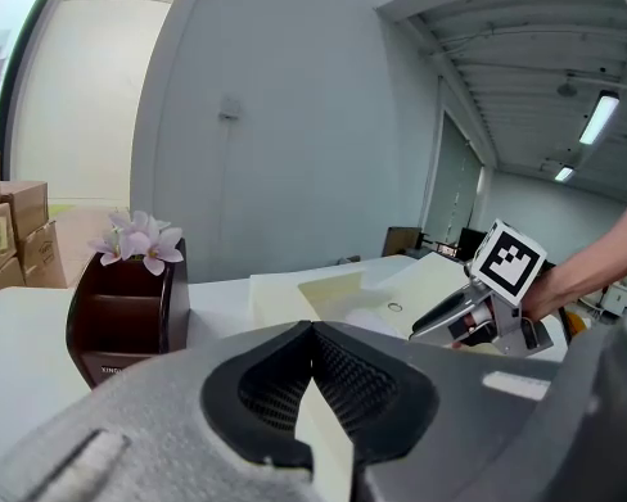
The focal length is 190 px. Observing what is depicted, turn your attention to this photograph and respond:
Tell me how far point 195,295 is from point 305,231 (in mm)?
845

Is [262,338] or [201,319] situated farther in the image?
[201,319]

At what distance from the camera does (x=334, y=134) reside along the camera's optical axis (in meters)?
0.98

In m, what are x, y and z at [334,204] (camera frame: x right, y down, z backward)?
(0.133, -0.286, -1.171)

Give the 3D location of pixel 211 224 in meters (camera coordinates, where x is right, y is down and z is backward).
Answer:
(-0.461, -0.115, -0.804)

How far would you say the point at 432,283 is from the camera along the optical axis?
0.44 m

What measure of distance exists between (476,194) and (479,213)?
51.0cm

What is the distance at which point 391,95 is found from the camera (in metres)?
1.11

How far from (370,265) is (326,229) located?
64.0cm

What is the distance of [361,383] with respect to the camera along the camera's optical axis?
0.07m

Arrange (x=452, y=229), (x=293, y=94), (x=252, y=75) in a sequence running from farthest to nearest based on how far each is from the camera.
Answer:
(x=452, y=229)
(x=293, y=94)
(x=252, y=75)

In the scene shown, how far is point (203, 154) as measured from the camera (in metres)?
0.67

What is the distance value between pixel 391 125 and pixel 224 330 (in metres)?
1.58

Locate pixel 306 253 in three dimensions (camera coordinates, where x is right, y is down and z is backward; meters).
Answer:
(-0.043, 0.016, -1.181)

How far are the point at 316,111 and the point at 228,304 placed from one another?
1.01m

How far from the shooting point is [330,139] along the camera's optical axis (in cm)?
98.3

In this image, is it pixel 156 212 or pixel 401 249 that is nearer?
pixel 156 212

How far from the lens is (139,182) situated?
1.846 feet

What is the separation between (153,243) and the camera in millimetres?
174

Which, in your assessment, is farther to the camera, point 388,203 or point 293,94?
point 388,203

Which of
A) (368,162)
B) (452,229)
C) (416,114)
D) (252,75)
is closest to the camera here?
(252,75)

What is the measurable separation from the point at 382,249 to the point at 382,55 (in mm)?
1548

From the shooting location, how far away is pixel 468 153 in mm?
2767
